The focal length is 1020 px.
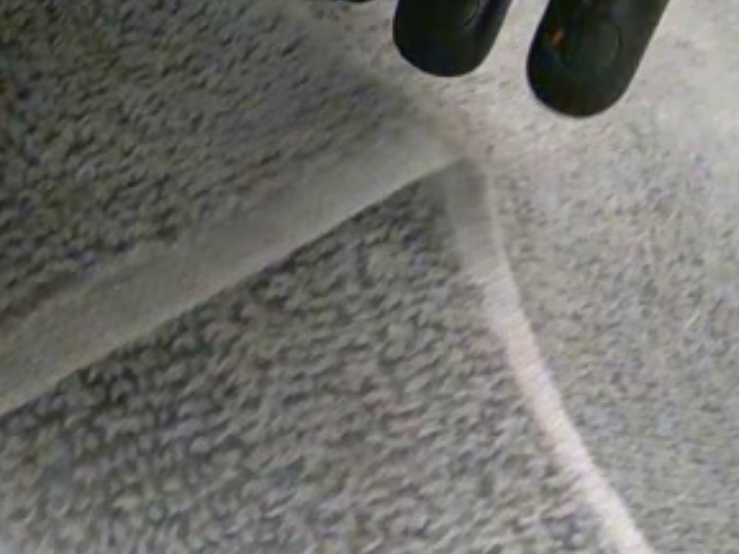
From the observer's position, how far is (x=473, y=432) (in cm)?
16.8

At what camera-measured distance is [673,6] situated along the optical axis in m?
0.286

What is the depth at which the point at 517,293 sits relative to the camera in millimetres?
188

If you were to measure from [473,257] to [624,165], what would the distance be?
63mm

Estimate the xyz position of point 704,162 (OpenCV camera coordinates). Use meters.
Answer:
(0.080, -0.028, 0.253)

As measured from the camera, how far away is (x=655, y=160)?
0.782 feet

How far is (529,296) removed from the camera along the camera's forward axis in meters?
0.190

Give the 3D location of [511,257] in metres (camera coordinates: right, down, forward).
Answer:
(0.026, -0.004, 0.191)

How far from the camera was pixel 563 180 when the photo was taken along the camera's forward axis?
21.1 centimetres

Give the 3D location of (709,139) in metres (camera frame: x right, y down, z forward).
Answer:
(0.085, -0.035, 0.262)

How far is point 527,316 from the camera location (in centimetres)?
18.7

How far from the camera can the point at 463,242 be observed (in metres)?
0.183

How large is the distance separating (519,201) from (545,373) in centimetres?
3.5

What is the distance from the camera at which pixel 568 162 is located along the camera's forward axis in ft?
0.706
